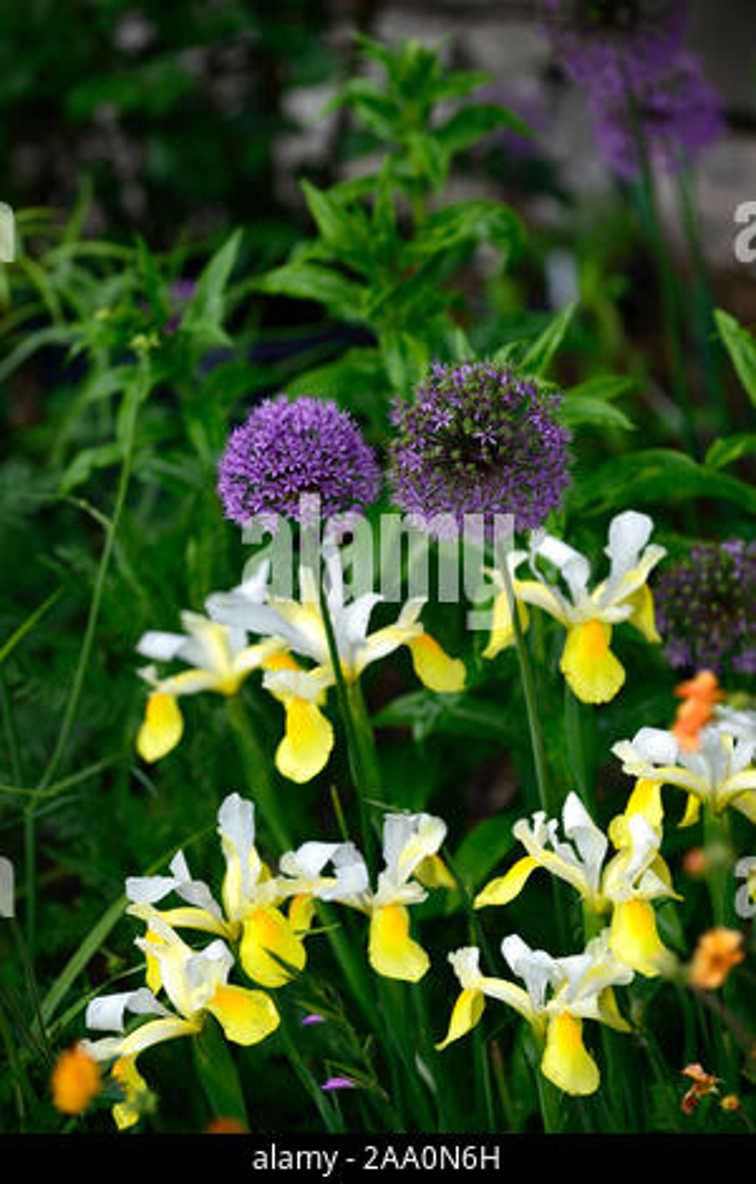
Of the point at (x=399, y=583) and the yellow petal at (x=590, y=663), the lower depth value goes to the yellow petal at (x=590, y=663).
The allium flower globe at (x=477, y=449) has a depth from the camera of 35.0 inches.
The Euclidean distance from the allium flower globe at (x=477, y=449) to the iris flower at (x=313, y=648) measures 5.0 inches.
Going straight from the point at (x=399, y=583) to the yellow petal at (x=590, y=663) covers 6.5 inches.
